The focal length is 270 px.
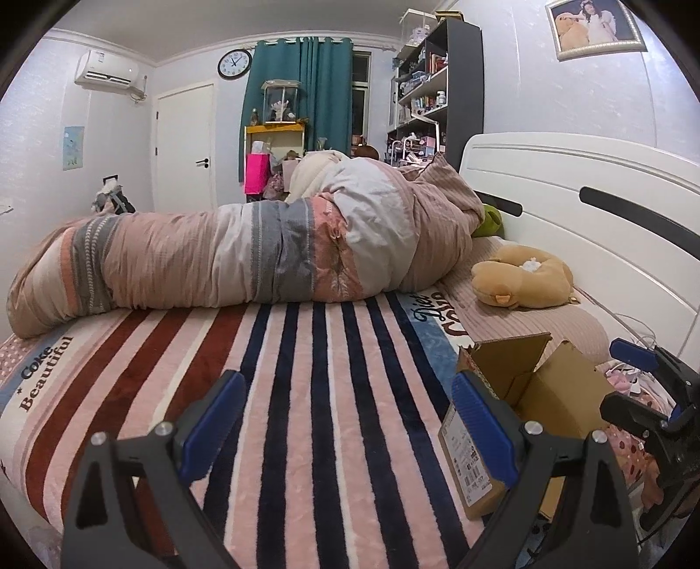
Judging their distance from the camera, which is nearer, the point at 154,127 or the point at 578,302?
the point at 578,302

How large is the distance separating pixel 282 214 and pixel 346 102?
99.74 inches

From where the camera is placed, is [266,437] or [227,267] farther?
[227,267]

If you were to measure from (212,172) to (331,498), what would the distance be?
3.289 m

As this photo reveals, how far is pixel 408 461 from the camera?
1.016 feet

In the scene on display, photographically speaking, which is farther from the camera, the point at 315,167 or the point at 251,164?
the point at 251,164

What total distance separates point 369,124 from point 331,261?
268.9cm

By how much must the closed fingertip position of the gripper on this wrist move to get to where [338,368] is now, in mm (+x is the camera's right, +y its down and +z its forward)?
(-19, 99, 352)

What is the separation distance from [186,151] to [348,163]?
2918mm

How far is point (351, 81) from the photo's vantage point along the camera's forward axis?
2.242m

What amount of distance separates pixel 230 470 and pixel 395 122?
2.902m

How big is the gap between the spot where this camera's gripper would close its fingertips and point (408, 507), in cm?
25.9

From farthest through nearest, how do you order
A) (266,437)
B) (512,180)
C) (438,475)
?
(512,180) > (266,437) > (438,475)

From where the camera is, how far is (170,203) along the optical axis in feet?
8.716

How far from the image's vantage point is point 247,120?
89.24 inches

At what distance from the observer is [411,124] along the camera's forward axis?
1.899 metres

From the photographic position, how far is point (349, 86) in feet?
7.408

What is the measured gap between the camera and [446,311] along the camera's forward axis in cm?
67.4

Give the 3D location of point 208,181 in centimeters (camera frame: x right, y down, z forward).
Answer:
(-166.1, -134.6, 264.1)

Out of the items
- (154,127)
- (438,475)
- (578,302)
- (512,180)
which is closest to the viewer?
(438,475)

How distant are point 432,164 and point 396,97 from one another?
7.092 feet

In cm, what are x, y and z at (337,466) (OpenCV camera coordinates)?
(-1.6, 22.5, 30.3)

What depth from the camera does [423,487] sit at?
0.885 feet

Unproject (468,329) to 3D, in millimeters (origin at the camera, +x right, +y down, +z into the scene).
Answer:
(283, 80, 592)

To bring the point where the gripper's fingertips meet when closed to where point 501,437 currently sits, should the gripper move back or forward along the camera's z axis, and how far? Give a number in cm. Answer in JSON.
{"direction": "back", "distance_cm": 6.2}

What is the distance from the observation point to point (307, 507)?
0.243 metres

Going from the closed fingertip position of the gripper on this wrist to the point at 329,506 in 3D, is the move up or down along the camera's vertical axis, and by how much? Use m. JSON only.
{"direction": "down", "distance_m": 0.216}
